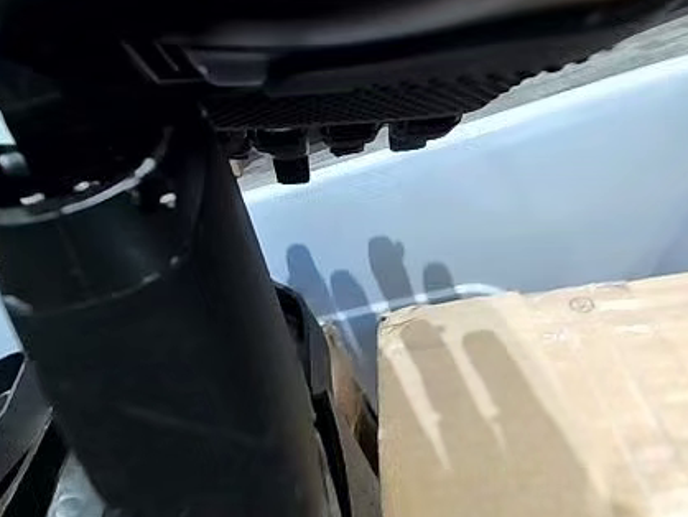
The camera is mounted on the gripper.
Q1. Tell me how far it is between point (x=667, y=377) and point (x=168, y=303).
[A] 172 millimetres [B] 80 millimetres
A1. A

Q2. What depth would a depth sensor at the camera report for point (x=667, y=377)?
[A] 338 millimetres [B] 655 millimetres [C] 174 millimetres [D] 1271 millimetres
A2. C

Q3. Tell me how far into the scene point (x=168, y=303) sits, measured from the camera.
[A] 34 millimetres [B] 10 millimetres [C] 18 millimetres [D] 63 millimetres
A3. D

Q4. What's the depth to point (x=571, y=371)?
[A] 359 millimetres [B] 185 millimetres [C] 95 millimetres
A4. B

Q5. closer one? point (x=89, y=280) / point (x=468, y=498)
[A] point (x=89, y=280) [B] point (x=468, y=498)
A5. A

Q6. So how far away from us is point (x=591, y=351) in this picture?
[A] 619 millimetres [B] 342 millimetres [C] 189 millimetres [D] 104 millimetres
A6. C

